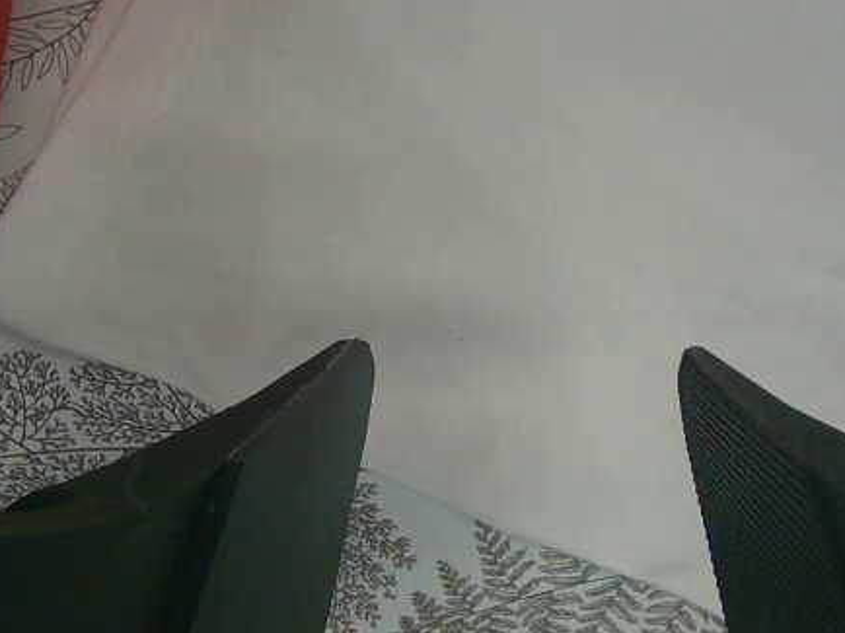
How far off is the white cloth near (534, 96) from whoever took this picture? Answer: 21.4 centimetres.
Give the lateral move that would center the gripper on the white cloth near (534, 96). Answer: 0.3 centimetres to the right.
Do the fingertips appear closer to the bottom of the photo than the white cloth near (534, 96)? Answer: Yes.
